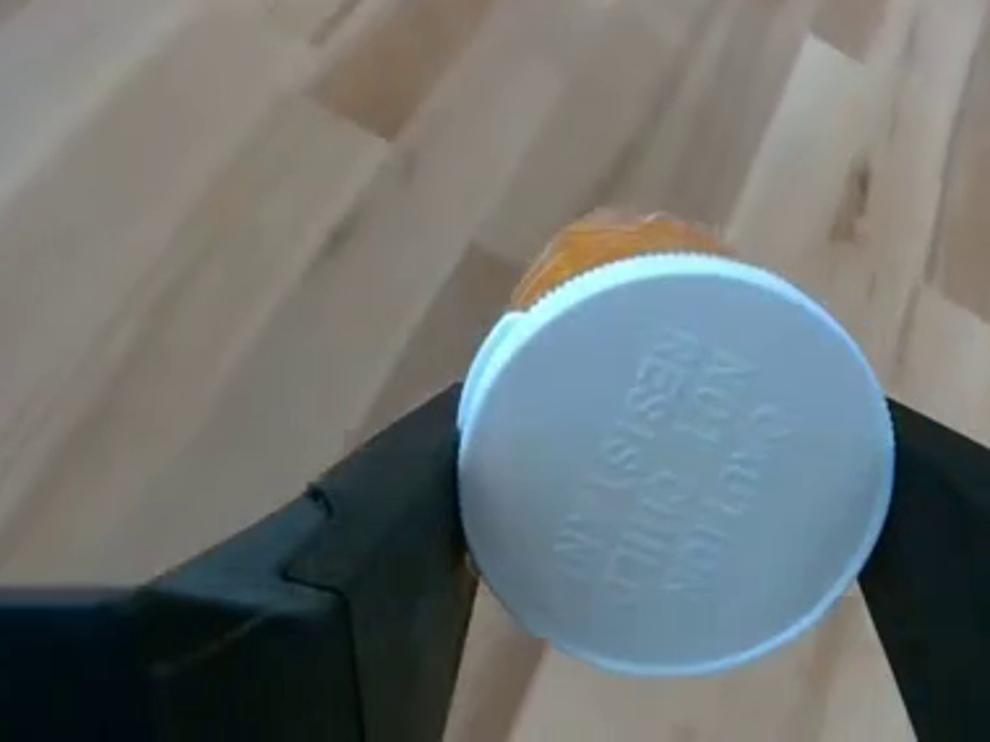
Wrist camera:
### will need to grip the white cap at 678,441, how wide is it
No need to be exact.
4 centimeters.

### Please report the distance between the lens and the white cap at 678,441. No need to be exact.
8 centimeters.

